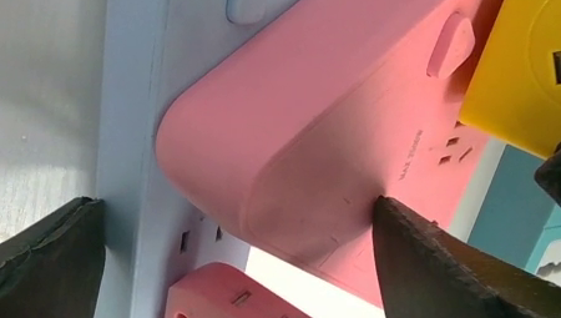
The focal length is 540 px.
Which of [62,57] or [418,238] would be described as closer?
[418,238]

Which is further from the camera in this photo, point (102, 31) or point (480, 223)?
point (480, 223)

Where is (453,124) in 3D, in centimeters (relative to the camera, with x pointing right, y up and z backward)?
(4.9, 1.1, -16.3)

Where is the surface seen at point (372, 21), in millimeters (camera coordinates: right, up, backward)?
(21, 32, -129)

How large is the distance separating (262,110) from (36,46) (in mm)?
68

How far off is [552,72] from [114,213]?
0.369 ft

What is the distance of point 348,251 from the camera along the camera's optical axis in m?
0.152

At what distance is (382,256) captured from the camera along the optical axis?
144 millimetres

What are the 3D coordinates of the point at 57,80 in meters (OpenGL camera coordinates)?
(-0.061, 0.022, -0.149)

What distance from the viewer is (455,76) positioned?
0.495 feet

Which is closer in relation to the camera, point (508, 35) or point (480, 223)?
point (508, 35)

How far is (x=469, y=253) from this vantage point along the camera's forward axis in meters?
0.107

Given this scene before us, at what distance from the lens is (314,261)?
14.0 centimetres

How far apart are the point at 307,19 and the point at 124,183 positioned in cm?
5.9

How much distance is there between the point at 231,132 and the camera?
115 millimetres

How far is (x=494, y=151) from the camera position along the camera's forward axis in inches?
9.50

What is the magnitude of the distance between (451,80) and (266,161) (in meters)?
0.066

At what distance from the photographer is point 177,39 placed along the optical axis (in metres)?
0.117

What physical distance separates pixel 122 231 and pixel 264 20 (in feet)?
0.204

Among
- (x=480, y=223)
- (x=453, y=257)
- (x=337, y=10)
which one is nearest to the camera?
(x=453, y=257)

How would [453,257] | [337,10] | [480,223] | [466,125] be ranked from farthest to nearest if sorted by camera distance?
[480,223] > [466,125] > [337,10] > [453,257]

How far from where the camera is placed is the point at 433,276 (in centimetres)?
10.6
